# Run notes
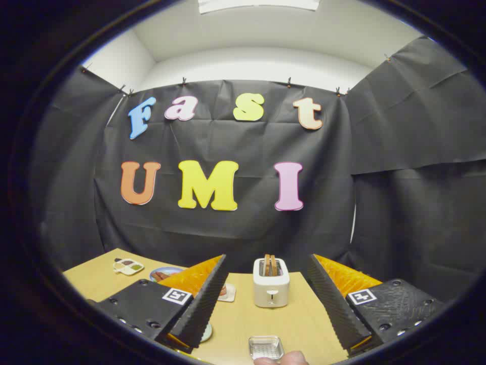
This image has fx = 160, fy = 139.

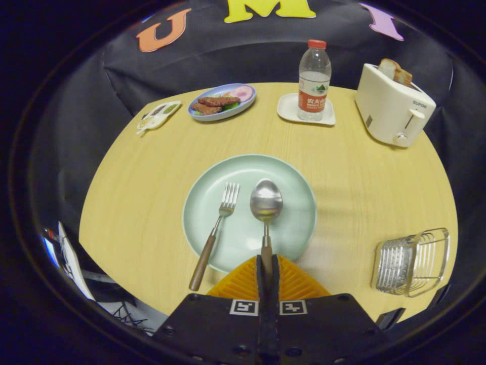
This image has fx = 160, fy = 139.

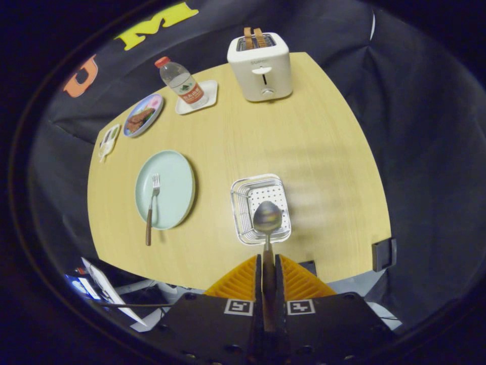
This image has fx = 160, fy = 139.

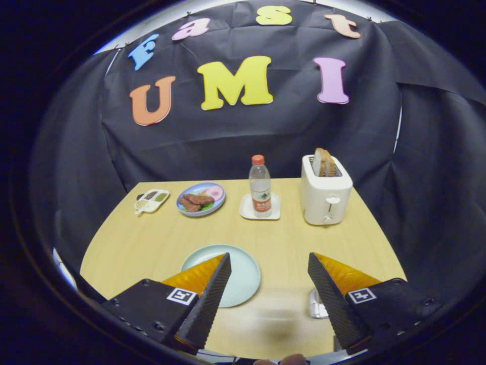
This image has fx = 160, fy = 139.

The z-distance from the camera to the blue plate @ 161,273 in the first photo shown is 591 millimeters.
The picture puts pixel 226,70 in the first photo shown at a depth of 1006 millimeters.
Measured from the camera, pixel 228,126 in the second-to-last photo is 385 millimeters away.
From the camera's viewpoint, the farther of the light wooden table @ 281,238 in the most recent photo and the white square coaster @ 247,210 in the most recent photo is the white square coaster.
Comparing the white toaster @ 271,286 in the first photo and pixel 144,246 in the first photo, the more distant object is pixel 144,246 in the first photo.
